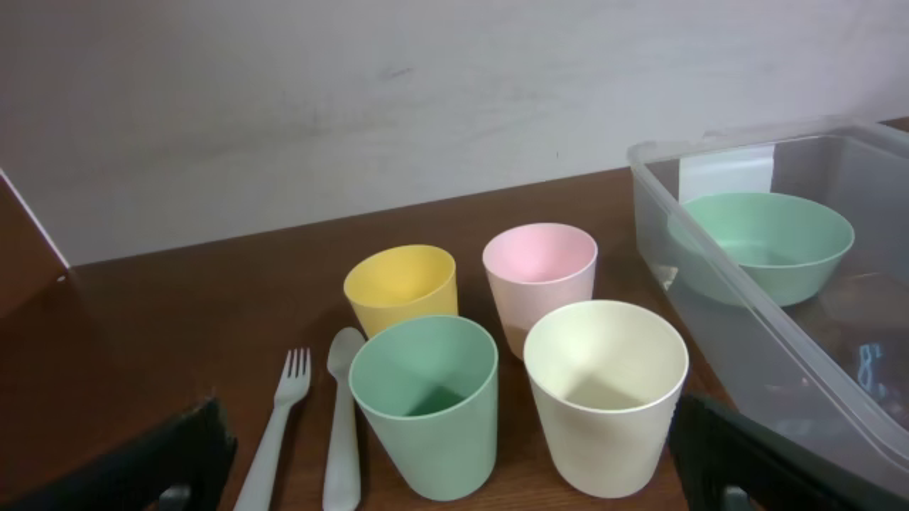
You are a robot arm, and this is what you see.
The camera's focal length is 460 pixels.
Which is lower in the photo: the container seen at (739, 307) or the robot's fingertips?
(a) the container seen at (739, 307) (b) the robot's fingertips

(b) the robot's fingertips

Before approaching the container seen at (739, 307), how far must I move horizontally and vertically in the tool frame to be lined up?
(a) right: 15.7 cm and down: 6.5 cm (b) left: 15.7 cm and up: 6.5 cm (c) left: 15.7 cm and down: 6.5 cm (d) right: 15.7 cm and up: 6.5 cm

(a) right: 15.7 cm and down: 6.5 cm

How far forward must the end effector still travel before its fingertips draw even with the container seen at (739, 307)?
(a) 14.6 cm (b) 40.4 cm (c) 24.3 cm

(a) 14.6 cm

